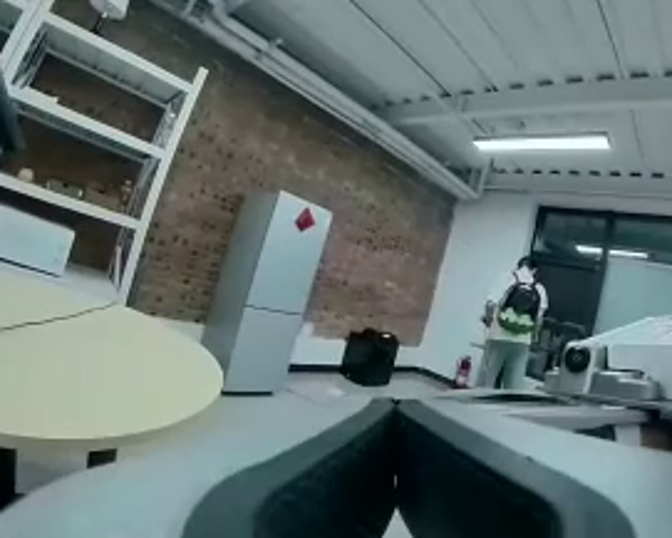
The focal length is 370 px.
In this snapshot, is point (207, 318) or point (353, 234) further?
point (353, 234)

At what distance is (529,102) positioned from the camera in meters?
2.40

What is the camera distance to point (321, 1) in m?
2.24

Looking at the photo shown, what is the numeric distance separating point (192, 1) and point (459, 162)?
3527mm

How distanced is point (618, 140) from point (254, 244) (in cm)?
319.6

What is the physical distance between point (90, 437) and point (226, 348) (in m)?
2.15

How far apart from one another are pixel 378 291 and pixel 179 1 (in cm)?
333.3

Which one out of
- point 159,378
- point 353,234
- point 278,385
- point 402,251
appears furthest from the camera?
point 402,251

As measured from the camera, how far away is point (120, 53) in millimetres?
1678

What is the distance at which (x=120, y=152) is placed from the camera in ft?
7.40

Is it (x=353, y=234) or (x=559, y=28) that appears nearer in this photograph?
(x=559, y=28)

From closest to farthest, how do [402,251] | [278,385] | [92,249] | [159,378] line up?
1. [159,378]
2. [92,249]
3. [278,385]
4. [402,251]

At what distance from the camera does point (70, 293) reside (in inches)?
46.95

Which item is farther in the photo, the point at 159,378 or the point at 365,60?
the point at 365,60

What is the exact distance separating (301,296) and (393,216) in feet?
5.79

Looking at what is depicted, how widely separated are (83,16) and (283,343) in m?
2.69

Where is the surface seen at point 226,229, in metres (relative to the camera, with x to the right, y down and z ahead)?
(-0.881, -0.309, 2.969)

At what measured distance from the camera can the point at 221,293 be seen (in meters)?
2.85

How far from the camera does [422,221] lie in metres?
4.46

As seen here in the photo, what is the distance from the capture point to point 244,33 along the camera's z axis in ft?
7.47

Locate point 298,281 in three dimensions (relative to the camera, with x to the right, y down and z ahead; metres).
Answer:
(-0.275, 0.093, 2.771)

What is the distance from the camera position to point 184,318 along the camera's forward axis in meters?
2.88

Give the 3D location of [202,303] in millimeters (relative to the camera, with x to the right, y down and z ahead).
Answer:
(-1064, 286, 2947)
